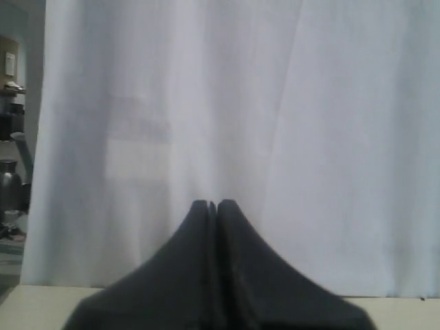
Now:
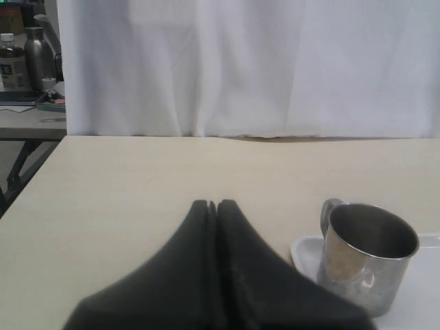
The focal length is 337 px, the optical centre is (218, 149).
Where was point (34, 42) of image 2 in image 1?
[5, 174]
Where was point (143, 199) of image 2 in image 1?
out of view
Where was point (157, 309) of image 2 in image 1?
on the gripper
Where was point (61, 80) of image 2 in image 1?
[25, 213]
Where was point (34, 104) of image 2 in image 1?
out of view
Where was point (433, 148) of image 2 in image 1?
[399, 309]
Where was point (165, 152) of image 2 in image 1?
hidden
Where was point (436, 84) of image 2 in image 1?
[393, 244]
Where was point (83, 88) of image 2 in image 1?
[45, 235]
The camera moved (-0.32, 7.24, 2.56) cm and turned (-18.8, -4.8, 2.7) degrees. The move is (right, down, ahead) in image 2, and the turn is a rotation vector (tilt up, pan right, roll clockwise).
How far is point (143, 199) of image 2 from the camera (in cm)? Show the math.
Same point in image 1: out of view, so can't triangulate
Depth ~ 49.8 cm
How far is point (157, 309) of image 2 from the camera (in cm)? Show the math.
Same point in image 1: it moves with the camera, so can't triangulate
Depth ~ 5.4 cm
